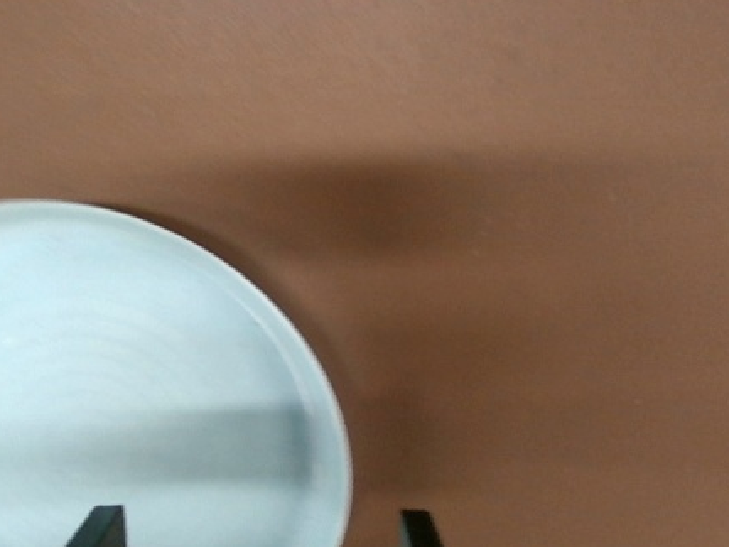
Please tell me the depth of the pale blue plate at (54, 419) as seen from the camera.
approx. 222 millimeters

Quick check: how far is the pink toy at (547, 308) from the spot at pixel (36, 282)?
can't see any pink toy

